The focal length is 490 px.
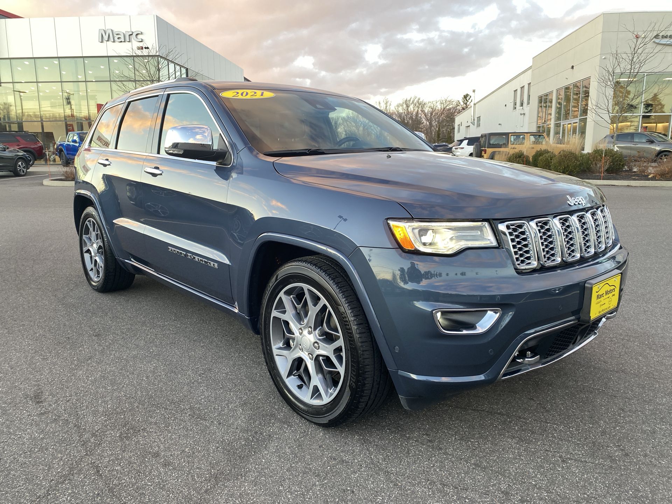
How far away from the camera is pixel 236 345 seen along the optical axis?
142 inches

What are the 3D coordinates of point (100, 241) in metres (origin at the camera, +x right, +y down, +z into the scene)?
(-2.23, -0.10, 4.64)

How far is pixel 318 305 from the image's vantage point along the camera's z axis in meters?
2.46

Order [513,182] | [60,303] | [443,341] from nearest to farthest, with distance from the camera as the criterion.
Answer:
[443,341], [513,182], [60,303]

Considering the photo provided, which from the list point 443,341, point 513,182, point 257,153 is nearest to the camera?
point 443,341

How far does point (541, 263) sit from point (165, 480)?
1915 mm

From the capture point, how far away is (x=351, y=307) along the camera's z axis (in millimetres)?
2229

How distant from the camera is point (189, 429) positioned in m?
2.54

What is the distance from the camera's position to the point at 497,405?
2.73 m

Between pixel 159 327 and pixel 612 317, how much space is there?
3203 millimetres

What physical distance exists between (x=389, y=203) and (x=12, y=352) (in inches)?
120

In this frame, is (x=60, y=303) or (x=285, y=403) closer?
(x=285, y=403)

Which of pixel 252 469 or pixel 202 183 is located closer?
pixel 252 469

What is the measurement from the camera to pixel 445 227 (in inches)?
81.7

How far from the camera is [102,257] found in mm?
4684

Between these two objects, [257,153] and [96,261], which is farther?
[96,261]

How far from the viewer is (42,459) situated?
7.57 ft

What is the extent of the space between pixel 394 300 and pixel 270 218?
87 cm

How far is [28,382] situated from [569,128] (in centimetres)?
3440

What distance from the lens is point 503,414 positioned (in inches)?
104

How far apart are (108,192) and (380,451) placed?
3226 mm

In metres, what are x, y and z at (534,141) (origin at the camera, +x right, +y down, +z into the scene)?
(8.79, -4.88, 21.73)

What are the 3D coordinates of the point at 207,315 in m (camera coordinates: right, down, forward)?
(-1.10, 0.55, 4.21)
